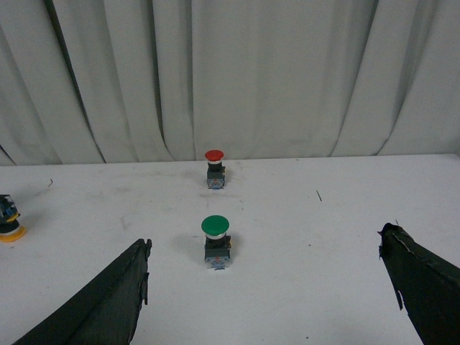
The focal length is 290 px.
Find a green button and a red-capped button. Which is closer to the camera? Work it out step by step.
Green button: at (214, 226), depth ≈ 38.6 cm
Red-capped button: at (214, 154), depth ≈ 57.3 cm
Comparison: 38.6 < 57.3
Closer to the camera: green button
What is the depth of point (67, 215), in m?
0.538
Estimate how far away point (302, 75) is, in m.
0.577
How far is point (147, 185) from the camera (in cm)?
61.9
